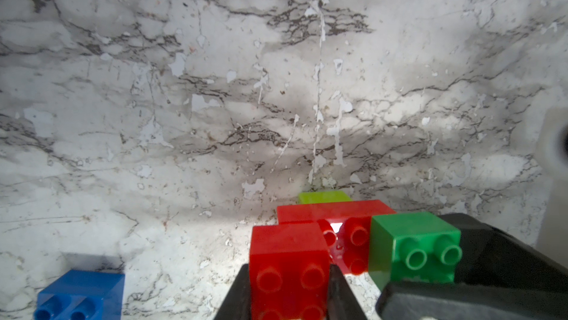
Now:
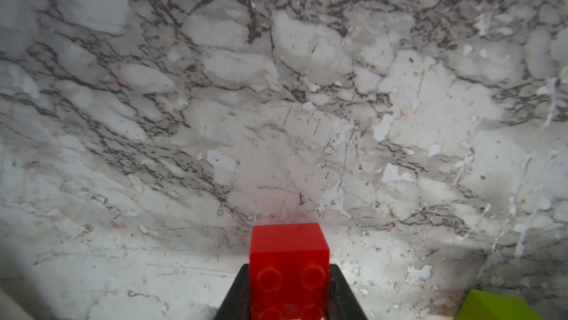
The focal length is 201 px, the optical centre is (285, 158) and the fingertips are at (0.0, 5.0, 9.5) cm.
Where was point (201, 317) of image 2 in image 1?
[58, 265]
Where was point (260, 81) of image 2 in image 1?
[56, 42]
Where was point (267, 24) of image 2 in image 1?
out of view
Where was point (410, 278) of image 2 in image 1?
[247, 193]
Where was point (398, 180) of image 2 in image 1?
[207, 107]
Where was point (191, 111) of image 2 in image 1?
out of view
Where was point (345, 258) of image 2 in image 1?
[179, 185]
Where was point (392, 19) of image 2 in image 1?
out of view
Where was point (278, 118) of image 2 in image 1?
[81, 71]
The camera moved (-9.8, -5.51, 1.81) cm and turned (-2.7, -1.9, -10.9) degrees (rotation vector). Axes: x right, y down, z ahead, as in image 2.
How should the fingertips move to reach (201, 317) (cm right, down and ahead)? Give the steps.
Match in image 1: (58, 265)
Lens distortion: small
With the camera's turn undone = (58, 265) rotated by (2.7, 1.9, 10.9) degrees = (62, 208)
Parallax in x = 62 - 201 = -139 px
Pixels from centre = 62 - 285 = -223 px
Depth = (focal length · move right - pixels from centre · move ahead) / parallax = (201 · (-9.8) - (-223) · 1.81) / (-139) = (-1969.8 - (-403.63)) / (-139) = -1566.17 / (-139) = 11.3 cm
Right of the camera ≈ -4.8 cm
Down from the camera ≈ 8.3 cm
From the fingertips = (right, down, depth) - fingertips = (-4.8, 8.3, 11.3) - (0.0, 5.0, 9.5) = (-4.8, 3.3, 1.8) cm
Would the fingertips close on that exact spot? no
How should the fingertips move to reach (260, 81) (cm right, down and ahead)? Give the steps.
Match in image 1: (56, 42)
Lens distortion: small
With the camera's turn undone = (56, 42) rotated by (2.7, 1.9, 10.9) degrees = (90, -8)
Parallax in x = 90 - 260 = -170 px
Pixels from centre = 90 - 285 = -195 px
Depth = (focal length · move right - pixels from centre · move ahead) / parallax = (201 · (-9.8) - (-195) · 1.81) / (-170) = (-1969.8 - (-352.95)) / (-170) = -1616.85 / (-170) = 9.5 cm
Right of the camera ≈ -1.2 cm
Down from the camera ≈ -3.5 cm
From the fingertips = (right, down, depth) - fingertips = (-1.2, -3.5, 9.5) - (0.0, 5.0, 9.5) = (-1.2, -8.5, 0.0) cm
Would the fingertips close on that exact spot? no
